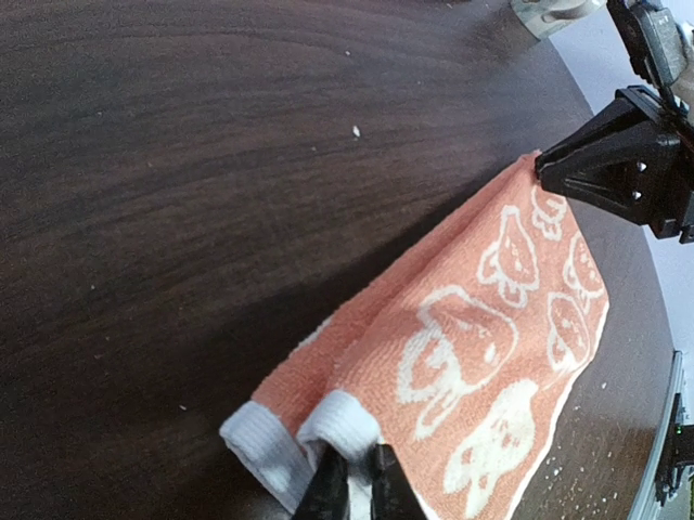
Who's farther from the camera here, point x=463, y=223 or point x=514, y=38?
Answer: point x=514, y=38
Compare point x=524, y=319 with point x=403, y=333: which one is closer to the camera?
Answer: point x=403, y=333
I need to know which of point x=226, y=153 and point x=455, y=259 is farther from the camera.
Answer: point x=455, y=259
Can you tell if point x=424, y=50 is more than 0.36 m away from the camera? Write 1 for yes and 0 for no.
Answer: 0
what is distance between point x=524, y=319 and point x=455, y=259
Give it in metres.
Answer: 0.05 m
